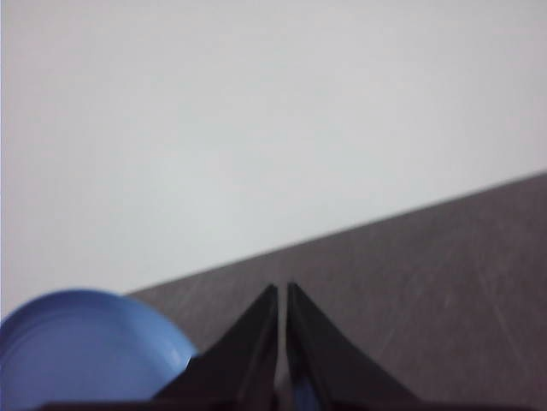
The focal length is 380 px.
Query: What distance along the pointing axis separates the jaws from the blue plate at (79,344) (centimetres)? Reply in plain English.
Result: Ignoring sideways offset, the blue plate at (79,344) is ahead of the fingertips along the approach axis by 15.1 centimetres.
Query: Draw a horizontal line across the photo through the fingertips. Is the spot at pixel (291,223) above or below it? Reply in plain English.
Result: The spot at pixel (291,223) appears above the fingertips in the photo.
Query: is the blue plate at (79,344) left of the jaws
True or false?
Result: true
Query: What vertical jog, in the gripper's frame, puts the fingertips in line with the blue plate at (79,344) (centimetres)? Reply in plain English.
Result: For the arm to point straight at the blue plate at (79,344), its up/down shift in the gripper's frame is 15.0 centimetres down.
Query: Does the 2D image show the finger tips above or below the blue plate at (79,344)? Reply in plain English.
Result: The finger tips appear above the blue plate at (79,344) in the 2D image.
